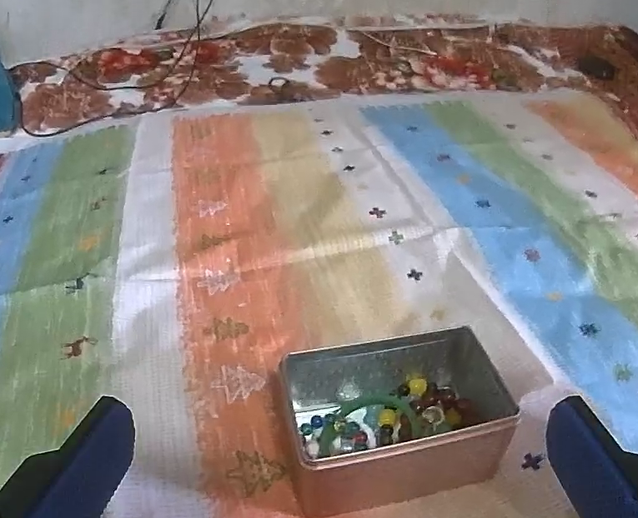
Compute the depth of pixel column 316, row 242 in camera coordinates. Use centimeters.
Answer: 54.4
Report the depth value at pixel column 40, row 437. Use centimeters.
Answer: 33.7
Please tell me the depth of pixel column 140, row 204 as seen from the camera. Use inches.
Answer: 23.6
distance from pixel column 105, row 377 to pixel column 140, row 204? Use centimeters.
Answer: 26.8
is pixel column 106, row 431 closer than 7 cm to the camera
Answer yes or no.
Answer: no
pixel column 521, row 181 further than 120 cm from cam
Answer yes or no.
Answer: no
